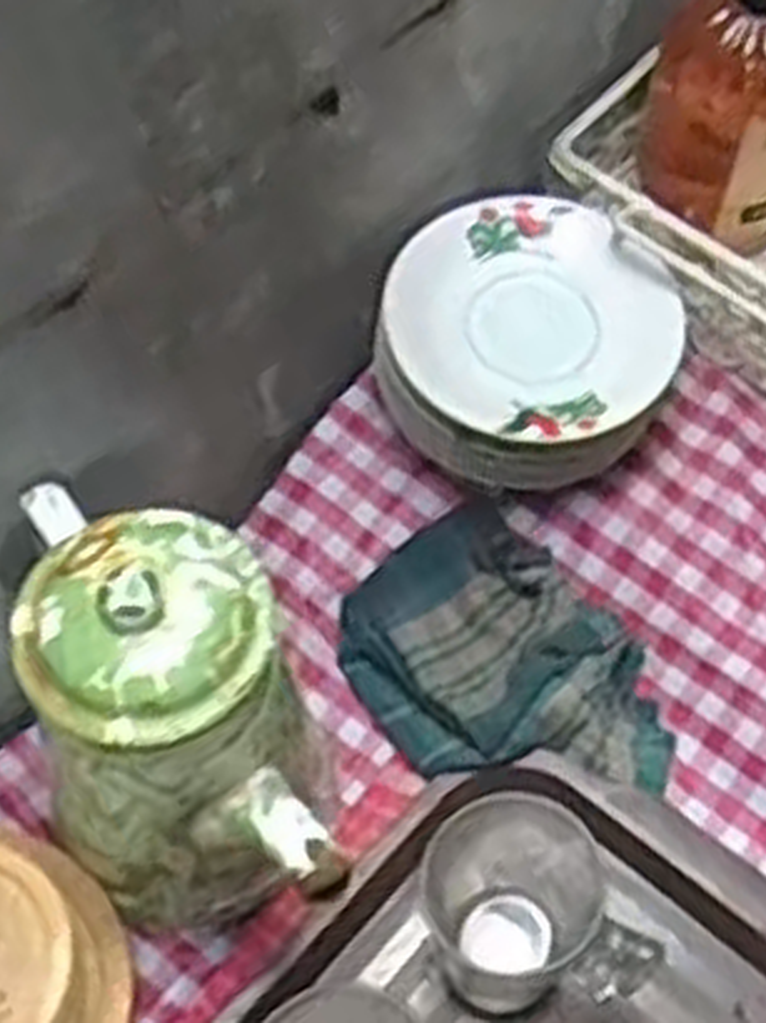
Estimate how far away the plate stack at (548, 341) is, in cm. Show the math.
Endpoints: (372, 341), (686, 341)
Real size ≈ 16.4 cm
Apparent size = 686 - 372 = 314 px
Focal length ≈ 1560 px
Depth = focal length * real size / apparent size = 1560 * 16.4 / 314 = 81.5 cm
